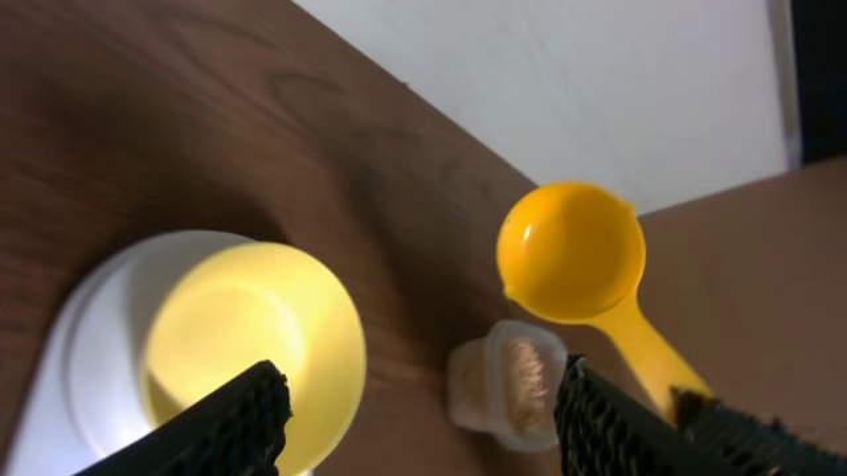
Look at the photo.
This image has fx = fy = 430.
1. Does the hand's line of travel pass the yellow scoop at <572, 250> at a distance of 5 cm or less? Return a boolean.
false
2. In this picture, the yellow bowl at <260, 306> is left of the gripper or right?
Looks like left.
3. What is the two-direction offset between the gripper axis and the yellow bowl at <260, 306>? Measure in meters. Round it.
You'd move 0.10 m left and 0.08 m down.
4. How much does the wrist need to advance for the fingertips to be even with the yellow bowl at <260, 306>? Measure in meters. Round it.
About 0.14 m along the axis.
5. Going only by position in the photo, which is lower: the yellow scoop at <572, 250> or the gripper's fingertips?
The gripper's fingertips are lower in the photo.
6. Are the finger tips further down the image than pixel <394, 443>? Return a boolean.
False.
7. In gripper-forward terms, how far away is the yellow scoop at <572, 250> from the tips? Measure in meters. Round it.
Roughly 0.11 m ahead of the tips.
